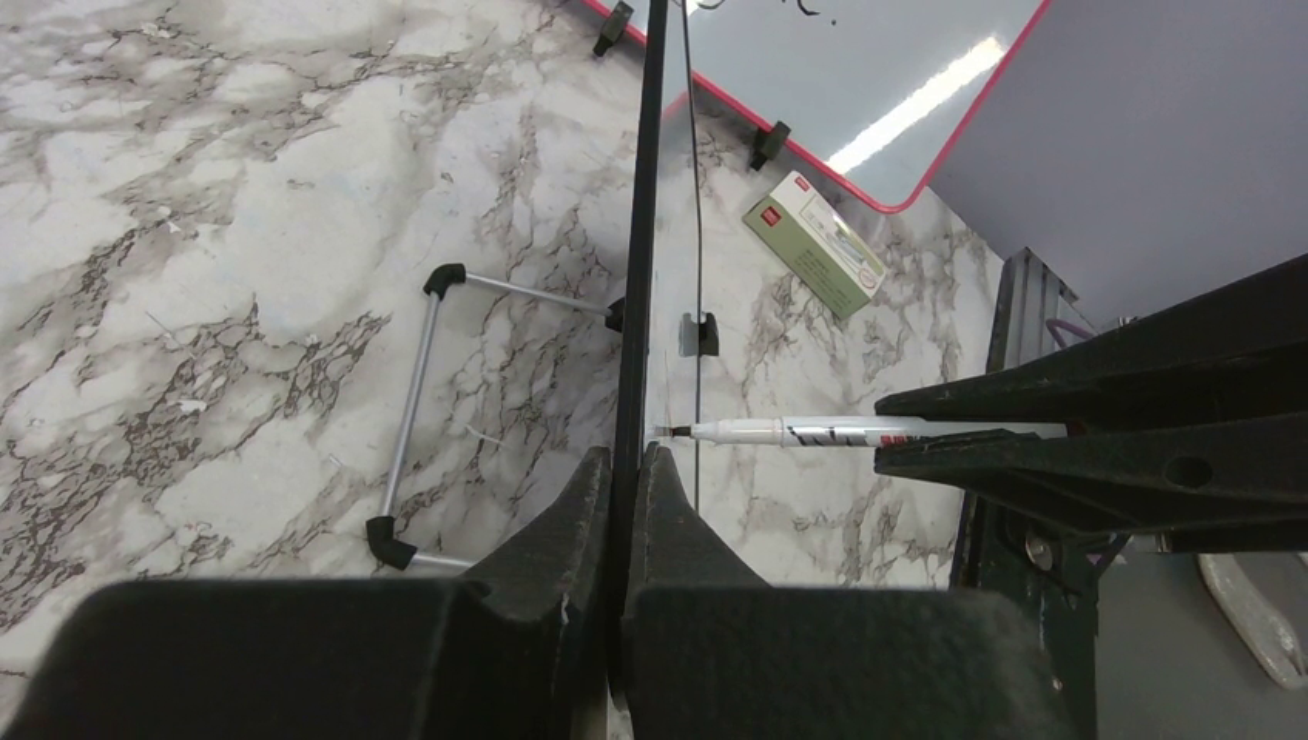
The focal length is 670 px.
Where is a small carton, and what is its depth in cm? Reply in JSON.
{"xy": [792, 219], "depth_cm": 49.2}
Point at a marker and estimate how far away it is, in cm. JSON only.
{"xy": [792, 430], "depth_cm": 21.1}
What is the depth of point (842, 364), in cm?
49.9
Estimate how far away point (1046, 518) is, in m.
0.221
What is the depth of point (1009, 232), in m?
0.765
